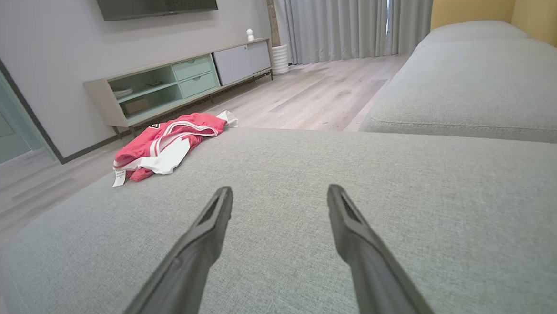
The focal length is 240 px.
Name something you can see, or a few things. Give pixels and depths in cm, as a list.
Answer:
- garment [164,142]: 47.0 cm

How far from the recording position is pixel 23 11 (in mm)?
1473

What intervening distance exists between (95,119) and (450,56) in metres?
2.358

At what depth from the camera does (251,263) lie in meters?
0.204

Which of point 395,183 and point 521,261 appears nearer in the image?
point 521,261

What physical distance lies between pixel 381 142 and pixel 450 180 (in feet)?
0.420

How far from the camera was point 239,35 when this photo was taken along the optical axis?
303.8 cm

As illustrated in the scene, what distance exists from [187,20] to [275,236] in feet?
9.246

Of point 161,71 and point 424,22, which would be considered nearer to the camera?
point 161,71

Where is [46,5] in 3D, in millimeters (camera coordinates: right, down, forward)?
(-1591, -1043, 1566)

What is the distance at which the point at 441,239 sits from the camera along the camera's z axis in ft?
0.606

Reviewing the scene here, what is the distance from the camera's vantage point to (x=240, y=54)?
2.602 metres

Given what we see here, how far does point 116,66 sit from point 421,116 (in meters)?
2.320

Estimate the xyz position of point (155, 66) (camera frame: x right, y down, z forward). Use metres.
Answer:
(-0.973, -0.714, 1.879)

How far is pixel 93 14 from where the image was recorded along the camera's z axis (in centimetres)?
180.2

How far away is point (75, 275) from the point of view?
0.248 meters

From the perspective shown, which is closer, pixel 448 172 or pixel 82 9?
pixel 448 172

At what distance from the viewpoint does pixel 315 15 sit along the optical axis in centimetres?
353.4
